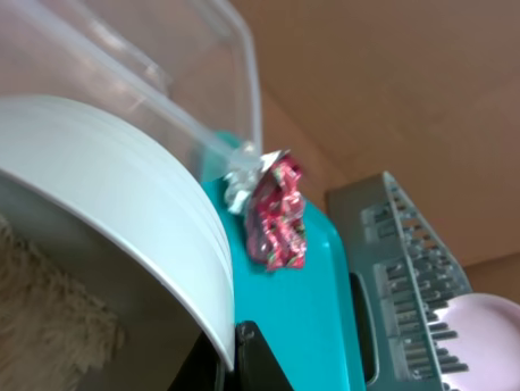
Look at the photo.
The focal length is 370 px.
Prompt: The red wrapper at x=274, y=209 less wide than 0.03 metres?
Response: no

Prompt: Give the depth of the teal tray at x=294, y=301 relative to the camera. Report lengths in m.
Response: 0.423

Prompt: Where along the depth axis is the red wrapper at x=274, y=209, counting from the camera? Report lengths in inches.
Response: 14.4

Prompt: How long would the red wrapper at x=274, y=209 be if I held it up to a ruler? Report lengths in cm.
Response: 10.6

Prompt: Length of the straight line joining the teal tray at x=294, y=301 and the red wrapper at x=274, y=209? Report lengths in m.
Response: 0.125

